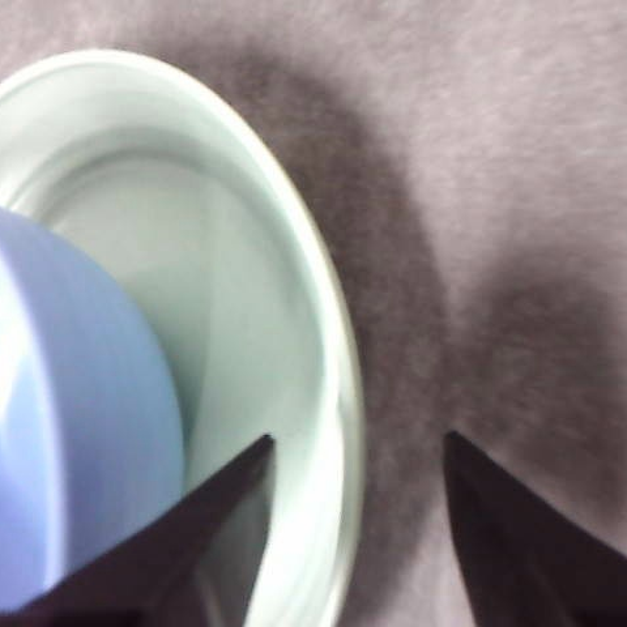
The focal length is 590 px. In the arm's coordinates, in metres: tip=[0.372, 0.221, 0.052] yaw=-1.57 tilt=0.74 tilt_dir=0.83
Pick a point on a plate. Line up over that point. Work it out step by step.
Plate: pixel (109, 146)
Going straight down, the gripper lands at: (361, 453)
Offset right in the picture ≈ -0.093 m
Offset up in the picture ≈ 0.085 m
Picture right, in the arm's axes = (cos(yaw), sin(yaw)) = (cos(-1.57), sin(-1.57)) = (0.001, -1.000)
Picture up, in the arm's axes = (-sin(yaw), cos(yaw)) = (1.000, 0.001)
Move = offset right × picture right + offset up × picture up = -0.093 × (0.001, -1.000) + 0.085 × (1.000, 0.001) = (0.085, 0.093) m
Goal = tip + move = (0.372, 0.221) + (0.085, 0.093) = (0.457, 0.314) m
Distance to move = √(0.085² + 0.093²) = 0.126 m
Already lined up (within 0.02 m)? 0.126 ≥ 0.02, so no
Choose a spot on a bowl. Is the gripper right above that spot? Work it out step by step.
Bowl: pixel (56, 451)
Going straight down, the gripper lands at: (361, 453)
Offset right in the picture ≈ -0.033 m
Offset up in the picture ≈ 0.002 m
Picture right, in the arm's axes = (cos(yaw), sin(yaw)) = (cos(-1.57), sin(-1.57)) = (0.001, -1.000)
Picture up, in the arm's axes = (-sin(yaw), cos(yaw)) = (1.000, 0.001)
Move = offset right × picture right + offset up × picture up = -0.033 × (0.001, -1.000) + 0.002 × (1.000, 0.001) = (0.002, 0.033) m
Goal = tip + move = (0.372, 0.221) + (0.002, 0.033) = (0.374, 0.254) m
Distance to move = √(0.002² + 0.033²) = 0.033 m
Lined up (within 0.02 m)? 0.033 ≥ 0.02, so no
